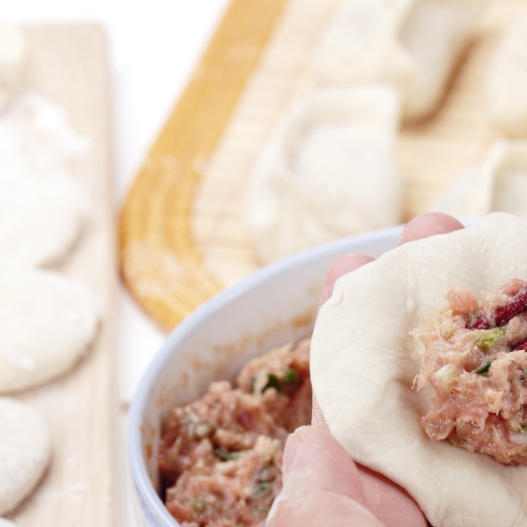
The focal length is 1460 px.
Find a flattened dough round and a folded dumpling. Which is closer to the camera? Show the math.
Flattened dough round: pixel (463, 476), depth ~ 30.9 cm
Folded dumpling: pixel (327, 173), depth ~ 47.5 cm
Depths: 30.9 < 47.5
Closer to the camera: flattened dough round
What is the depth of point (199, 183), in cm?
51.4
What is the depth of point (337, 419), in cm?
30.5
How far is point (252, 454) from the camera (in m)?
0.358
